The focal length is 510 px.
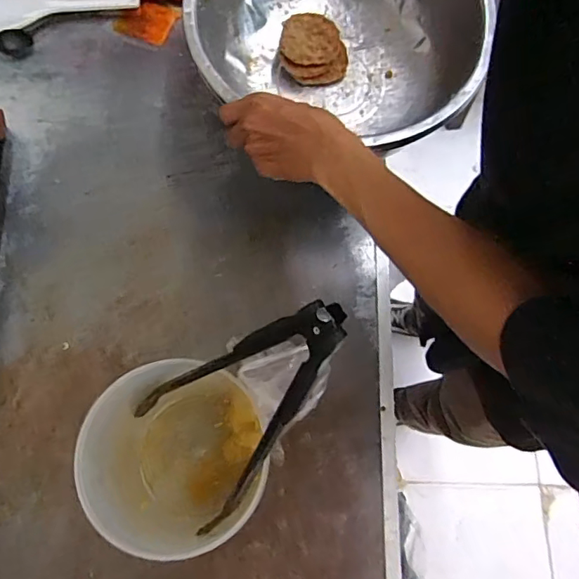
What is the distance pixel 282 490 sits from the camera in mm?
560

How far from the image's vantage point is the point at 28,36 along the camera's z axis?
710 millimetres

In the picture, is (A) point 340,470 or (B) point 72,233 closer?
(A) point 340,470

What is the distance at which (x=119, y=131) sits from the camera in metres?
0.684

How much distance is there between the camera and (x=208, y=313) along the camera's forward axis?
61.8 cm

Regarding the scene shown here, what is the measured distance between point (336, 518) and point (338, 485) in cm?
3.4

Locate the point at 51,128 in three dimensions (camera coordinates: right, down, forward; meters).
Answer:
(-0.320, -0.216, 0.685)

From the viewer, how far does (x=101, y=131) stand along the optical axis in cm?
68.6

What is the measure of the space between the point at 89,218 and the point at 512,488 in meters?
1.283

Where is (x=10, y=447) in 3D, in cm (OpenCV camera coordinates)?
(-31.9, 18.0, 58.2)

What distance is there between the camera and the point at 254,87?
0.690 m

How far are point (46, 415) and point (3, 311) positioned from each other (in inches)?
5.50

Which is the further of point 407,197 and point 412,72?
point 412,72

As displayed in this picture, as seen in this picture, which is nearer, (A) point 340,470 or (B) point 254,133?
(B) point 254,133

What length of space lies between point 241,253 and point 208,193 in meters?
0.095

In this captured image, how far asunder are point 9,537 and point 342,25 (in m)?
0.761

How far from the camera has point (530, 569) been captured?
52.93 inches

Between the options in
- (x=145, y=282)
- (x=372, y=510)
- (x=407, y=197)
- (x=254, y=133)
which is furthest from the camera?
(x=145, y=282)

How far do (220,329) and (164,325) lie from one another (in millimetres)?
69

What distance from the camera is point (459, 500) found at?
136.3 centimetres

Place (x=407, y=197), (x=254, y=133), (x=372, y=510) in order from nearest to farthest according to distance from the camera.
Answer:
(x=407, y=197)
(x=254, y=133)
(x=372, y=510)

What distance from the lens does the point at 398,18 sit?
698 mm

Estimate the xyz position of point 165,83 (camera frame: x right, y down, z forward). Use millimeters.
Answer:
(-172, -285, 706)
